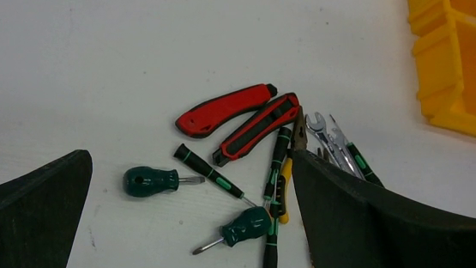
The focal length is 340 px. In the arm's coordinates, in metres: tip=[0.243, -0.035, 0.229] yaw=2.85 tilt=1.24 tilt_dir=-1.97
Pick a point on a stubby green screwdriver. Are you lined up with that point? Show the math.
Stubby green screwdriver: pixel (251, 224)
Where the gripper would land, going straight down: (135, 205)
Offset right in the picture ≈ 0.127 m
Offset up in the picture ≈ -0.022 m
Picture right, in the arm's axes = (cos(yaw), sin(yaw)) = (cos(2.85), sin(2.85)) = (-0.958, 0.287)
Picture up, in the arm's axes = (-sin(yaw), cos(yaw)) = (-0.287, -0.958)
Move = offset right × picture right + offset up × picture up = 0.127 × (-0.958, 0.287) + (-0.022) × (-0.287, -0.958) = (-0.115, 0.058) m
Goal = tip + move = (0.243, -0.035) + (-0.115, 0.058) = (0.128, 0.023) m
Distance to move = √((-0.115)² + 0.058²) = 0.129 m
Lined up (within 0.02 m)? 0.129 ≥ 0.02, so no
